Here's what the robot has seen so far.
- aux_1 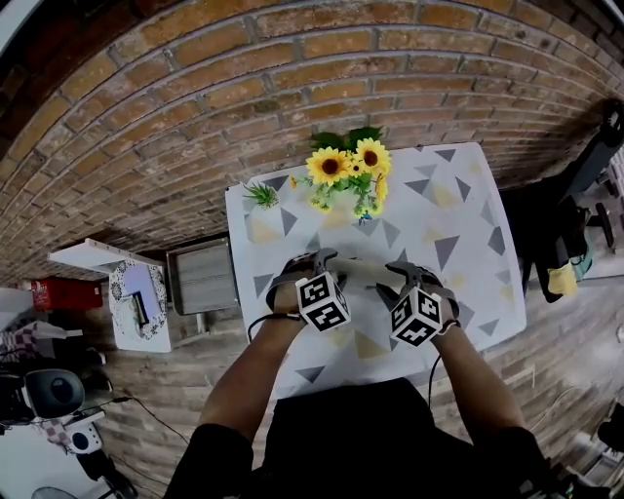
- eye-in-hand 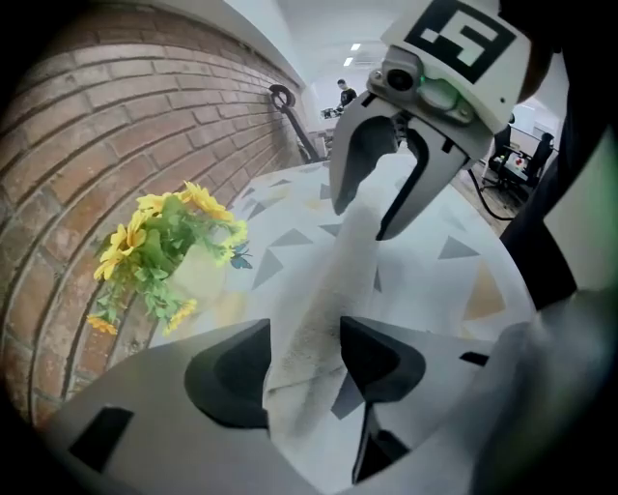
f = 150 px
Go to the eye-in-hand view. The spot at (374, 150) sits 5 inches from the camera.
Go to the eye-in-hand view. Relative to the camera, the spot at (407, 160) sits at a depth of 14 inches.
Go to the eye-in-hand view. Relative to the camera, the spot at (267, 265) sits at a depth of 9 inches.
